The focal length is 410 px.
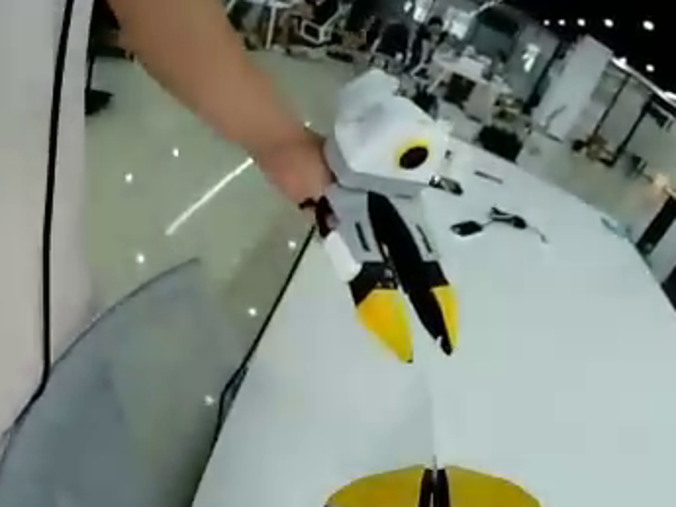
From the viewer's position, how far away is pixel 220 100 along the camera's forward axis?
326mm

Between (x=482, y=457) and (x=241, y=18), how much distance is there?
6.036 meters

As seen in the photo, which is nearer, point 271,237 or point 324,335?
point 324,335

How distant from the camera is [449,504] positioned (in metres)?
0.081

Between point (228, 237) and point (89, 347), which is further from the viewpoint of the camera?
point (228, 237)

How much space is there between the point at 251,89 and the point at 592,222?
5.272 feet

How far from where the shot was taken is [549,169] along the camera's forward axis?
4882 mm

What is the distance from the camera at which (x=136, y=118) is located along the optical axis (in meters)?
3.218

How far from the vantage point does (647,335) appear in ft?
2.880

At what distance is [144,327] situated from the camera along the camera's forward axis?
376 millimetres

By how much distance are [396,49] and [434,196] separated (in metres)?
5.199

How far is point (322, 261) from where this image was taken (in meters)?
0.728

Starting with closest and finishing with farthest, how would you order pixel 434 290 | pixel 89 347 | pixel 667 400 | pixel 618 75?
pixel 434 290 → pixel 89 347 → pixel 667 400 → pixel 618 75

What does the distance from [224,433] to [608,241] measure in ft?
4.968

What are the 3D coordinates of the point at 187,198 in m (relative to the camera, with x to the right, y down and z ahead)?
(-1.013, -0.360, 2.616)

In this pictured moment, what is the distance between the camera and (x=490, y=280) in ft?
2.792

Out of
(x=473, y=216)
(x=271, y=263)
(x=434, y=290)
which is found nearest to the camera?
(x=434, y=290)

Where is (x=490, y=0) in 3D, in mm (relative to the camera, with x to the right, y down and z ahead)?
(1992, -3719, 4902)

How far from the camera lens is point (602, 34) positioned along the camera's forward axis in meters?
4.498

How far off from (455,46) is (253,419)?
6.122 m

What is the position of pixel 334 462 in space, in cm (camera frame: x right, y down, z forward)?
(-1.4, 23.8, 43.4)

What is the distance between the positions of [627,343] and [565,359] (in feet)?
0.931
